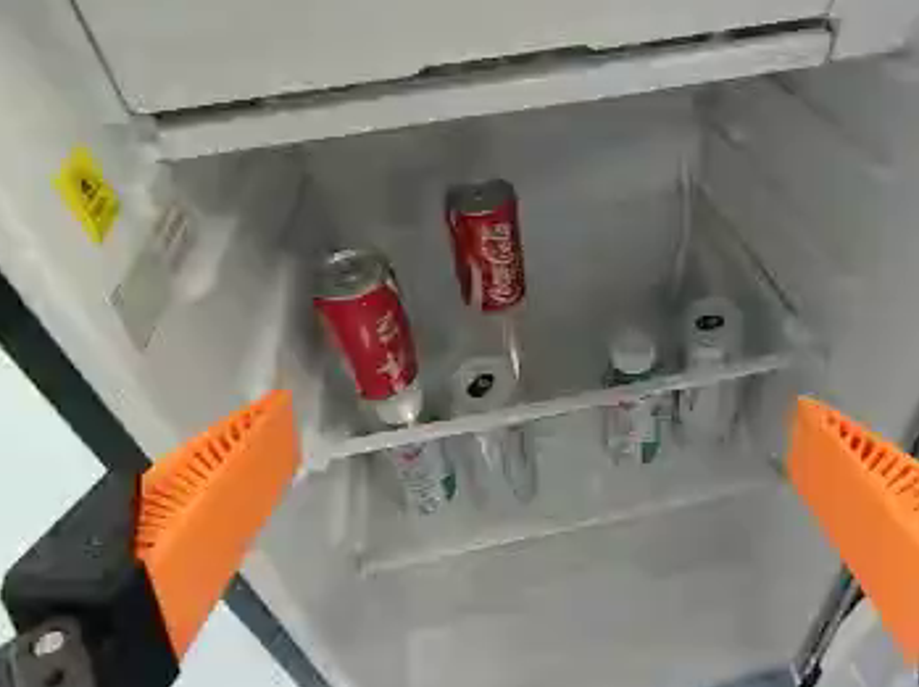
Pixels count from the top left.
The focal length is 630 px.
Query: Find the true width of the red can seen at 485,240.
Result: Maybe 53 millimetres.
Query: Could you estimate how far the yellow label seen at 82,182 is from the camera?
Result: Its depth is about 249 millimetres.
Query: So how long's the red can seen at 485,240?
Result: Probably 109 millimetres.
